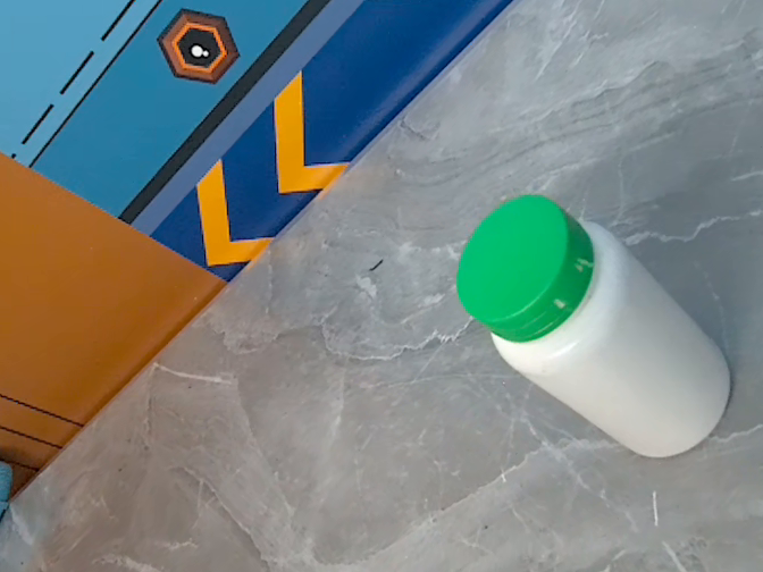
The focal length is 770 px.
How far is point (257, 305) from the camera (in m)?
0.519
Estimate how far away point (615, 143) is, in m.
0.360
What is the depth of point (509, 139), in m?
0.413
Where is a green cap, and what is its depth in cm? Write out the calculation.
Pixel: (527, 260)
Edge pixels: (480, 322), (571, 216)
Size in the image = √((571 − 480)² + (322 − 216)²) = 140 px
Actual size ≈ 3.8 cm
Distance from the camera = focal length × actual size / size in the image = 770 × 3.8 / 140 = 20.9 cm
